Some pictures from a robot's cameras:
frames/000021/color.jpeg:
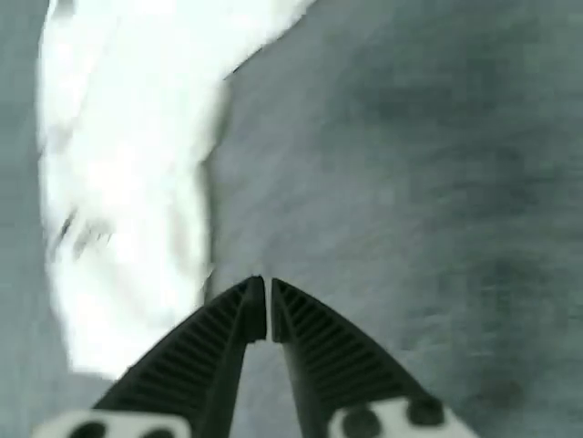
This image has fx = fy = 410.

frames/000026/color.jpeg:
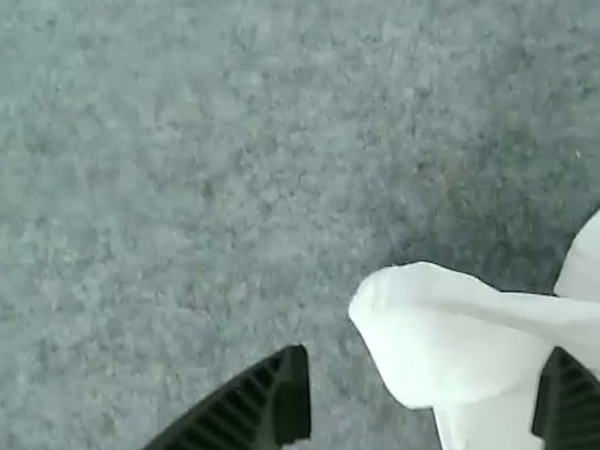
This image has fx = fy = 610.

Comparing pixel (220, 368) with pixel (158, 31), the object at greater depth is pixel (158, 31).
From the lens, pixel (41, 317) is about 276 mm away.
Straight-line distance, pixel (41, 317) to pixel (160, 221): 67 mm.
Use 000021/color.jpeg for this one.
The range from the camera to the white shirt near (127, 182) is 210 mm.
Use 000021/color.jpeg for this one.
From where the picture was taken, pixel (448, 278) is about 243 mm away.
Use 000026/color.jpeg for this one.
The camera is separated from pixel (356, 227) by 265 mm.
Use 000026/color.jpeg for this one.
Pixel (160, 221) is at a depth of 279 mm.
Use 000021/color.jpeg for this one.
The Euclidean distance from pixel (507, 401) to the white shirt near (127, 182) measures 259 mm.
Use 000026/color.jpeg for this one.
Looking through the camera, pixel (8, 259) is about 286 mm away.
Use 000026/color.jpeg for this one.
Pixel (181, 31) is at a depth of 303 mm.
